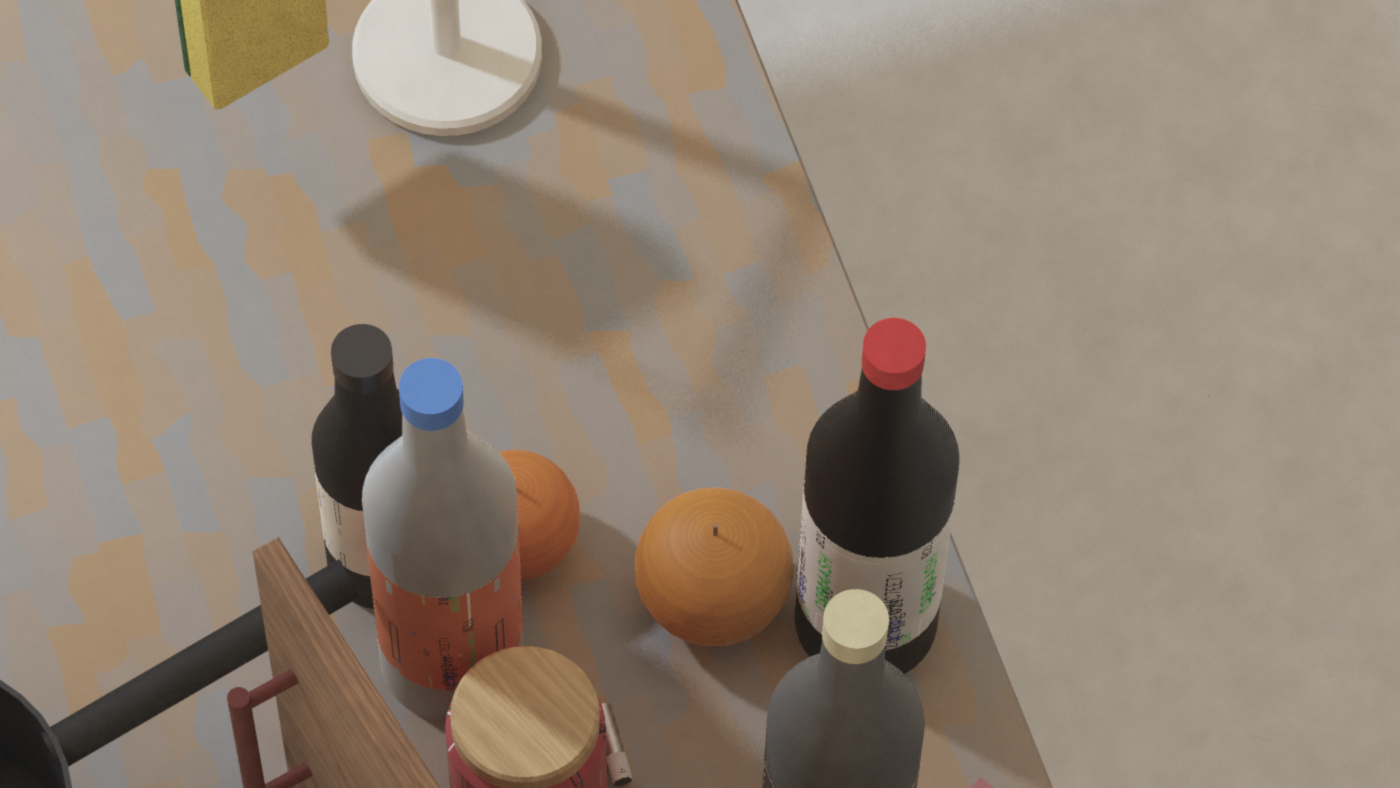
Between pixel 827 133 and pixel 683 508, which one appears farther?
pixel 827 133

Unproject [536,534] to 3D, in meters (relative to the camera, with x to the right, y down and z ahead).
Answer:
(-0.085, 0.073, 2.439)

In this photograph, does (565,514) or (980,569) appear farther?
(980,569)

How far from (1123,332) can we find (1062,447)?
108 mm

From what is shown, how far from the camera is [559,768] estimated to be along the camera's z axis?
7.639 ft

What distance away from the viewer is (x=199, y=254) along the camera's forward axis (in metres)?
2.578

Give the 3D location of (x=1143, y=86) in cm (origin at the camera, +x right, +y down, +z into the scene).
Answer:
(33.9, -23.5, 357.9)

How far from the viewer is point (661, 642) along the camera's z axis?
2471 millimetres

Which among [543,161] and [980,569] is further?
[980,569]

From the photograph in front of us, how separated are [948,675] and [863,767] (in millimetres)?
252

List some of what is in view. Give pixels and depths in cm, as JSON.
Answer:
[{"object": "bottle", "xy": [879, 498], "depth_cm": 228.7}]

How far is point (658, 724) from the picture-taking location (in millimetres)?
2449

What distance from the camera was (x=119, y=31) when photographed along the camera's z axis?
104.16 inches

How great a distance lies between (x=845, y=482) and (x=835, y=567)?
0.258 ft

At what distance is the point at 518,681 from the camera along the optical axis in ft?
7.711

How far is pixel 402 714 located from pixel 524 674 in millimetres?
121

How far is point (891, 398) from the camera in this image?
2.230 metres

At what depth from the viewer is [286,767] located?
2.434m
